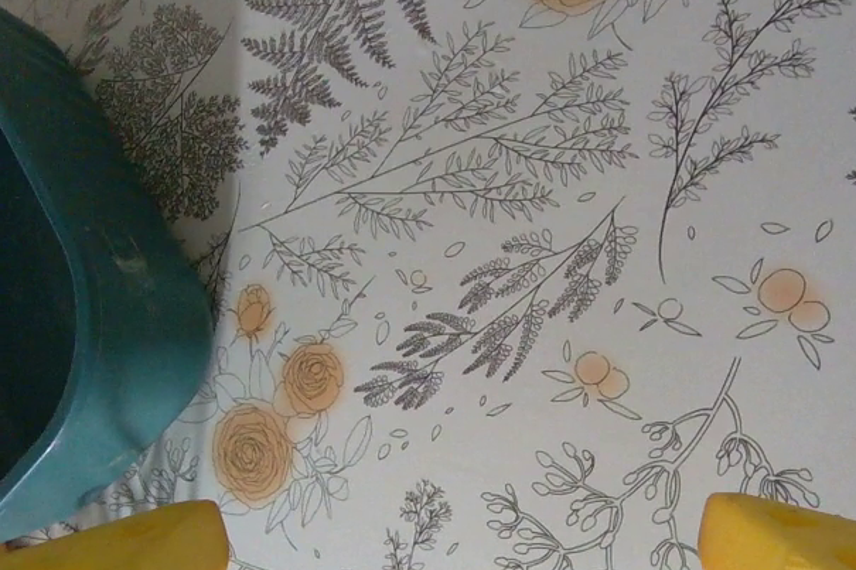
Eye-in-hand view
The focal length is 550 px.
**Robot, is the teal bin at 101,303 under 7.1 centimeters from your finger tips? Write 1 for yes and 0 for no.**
0

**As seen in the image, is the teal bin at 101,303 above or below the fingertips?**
above

